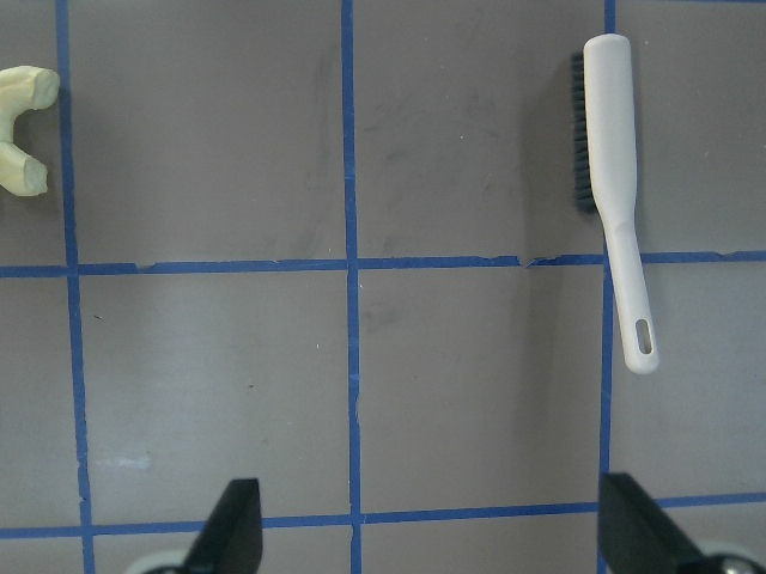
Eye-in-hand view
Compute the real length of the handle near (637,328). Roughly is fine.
5 inches
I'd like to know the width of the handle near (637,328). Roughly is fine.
1 inch
